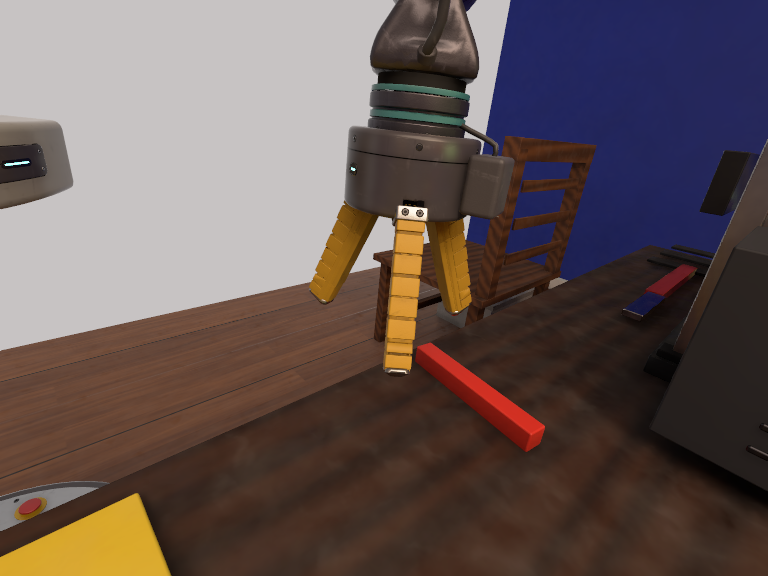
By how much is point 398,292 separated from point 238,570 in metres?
0.196

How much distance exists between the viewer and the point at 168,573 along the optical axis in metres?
0.209

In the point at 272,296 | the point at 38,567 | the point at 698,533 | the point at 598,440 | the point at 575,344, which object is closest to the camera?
the point at 38,567

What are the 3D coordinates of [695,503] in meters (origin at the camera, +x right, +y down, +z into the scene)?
(0.253, 0.175, 0.312)

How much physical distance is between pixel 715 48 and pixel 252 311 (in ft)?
9.212

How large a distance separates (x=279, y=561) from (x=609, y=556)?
0.222m

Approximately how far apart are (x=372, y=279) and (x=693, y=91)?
6.964 ft

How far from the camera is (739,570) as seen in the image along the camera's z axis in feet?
0.869

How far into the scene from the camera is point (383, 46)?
0.704 ft

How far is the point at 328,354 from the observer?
177.5 centimetres

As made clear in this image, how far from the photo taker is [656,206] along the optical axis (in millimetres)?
2338

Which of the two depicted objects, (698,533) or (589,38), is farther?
(589,38)

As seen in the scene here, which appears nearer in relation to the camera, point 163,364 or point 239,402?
point 239,402

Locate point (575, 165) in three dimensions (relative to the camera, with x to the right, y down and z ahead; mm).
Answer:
(787, -503, 1583)

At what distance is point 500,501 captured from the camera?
297 mm

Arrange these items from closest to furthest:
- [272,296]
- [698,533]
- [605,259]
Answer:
[698,533], [272,296], [605,259]

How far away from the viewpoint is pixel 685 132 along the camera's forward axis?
7.120ft

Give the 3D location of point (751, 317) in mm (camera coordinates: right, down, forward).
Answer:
(271, 22, 284)

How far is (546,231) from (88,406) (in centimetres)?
283.3

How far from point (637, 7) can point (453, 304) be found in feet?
9.367

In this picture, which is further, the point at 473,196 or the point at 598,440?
the point at 598,440

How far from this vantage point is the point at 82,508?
26.1 centimetres

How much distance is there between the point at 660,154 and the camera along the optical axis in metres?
2.273
